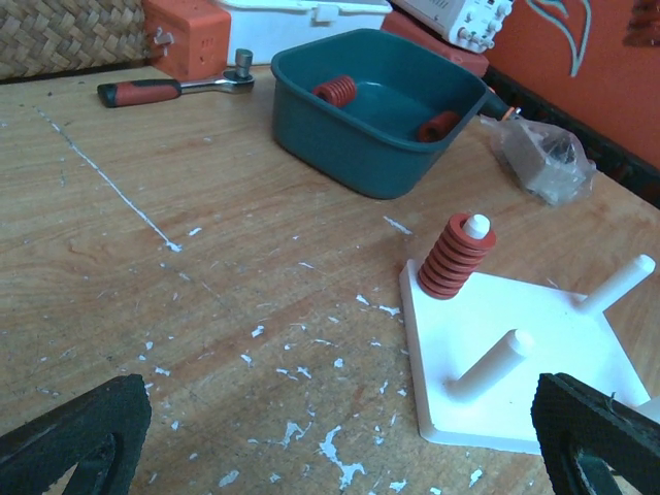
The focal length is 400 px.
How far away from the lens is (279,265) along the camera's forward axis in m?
0.266

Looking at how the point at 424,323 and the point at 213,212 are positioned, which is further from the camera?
the point at 213,212

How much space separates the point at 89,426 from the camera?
0.074m

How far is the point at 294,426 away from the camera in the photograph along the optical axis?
197 millimetres

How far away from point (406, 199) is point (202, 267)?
19.3 cm

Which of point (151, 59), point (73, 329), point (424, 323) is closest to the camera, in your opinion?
point (73, 329)

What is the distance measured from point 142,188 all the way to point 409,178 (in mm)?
204

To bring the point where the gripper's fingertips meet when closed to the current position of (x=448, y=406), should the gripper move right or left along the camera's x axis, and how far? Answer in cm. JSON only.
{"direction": "right", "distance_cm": 5.8}

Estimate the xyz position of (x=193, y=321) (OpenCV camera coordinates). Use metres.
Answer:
(-0.079, 0.038, 0.221)

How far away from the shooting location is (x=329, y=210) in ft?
1.048

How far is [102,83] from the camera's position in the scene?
35.1 cm

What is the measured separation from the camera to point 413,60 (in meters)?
0.477

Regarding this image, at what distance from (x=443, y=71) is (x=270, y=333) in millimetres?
385

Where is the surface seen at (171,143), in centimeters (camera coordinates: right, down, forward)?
(-13.3, -8.7, 32.1)

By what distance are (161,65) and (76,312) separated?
286 mm

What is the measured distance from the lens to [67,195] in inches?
10.07

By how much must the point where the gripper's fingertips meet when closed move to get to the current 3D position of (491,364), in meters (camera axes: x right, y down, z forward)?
(0.071, 0.019, 0.091)

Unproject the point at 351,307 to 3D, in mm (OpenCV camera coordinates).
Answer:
(9, 35, 258)

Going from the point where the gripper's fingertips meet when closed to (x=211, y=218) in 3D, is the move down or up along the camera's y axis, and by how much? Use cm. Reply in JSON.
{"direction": "up", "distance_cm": 5.7}

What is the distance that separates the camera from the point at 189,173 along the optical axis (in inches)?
11.91

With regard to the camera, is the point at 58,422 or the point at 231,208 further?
the point at 231,208

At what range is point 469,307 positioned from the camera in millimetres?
266

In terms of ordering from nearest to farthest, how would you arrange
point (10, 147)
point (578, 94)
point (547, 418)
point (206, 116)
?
point (547, 418) < point (10, 147) < point (206, 116) < point (578, 94)

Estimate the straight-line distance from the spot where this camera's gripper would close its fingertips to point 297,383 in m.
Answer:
0.124

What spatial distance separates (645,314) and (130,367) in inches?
15.57
